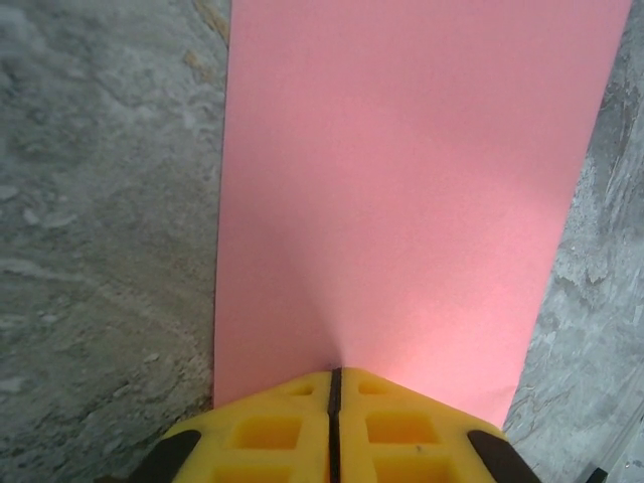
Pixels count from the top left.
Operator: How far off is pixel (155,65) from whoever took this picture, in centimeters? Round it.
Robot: 5
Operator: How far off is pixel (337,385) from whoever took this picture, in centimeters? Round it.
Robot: 8
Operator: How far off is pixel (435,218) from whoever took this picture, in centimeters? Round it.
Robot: 10
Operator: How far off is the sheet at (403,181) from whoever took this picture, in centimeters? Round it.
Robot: 9
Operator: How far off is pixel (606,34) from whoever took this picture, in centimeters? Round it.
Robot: 13
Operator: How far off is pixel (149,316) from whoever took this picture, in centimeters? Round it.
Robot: 6
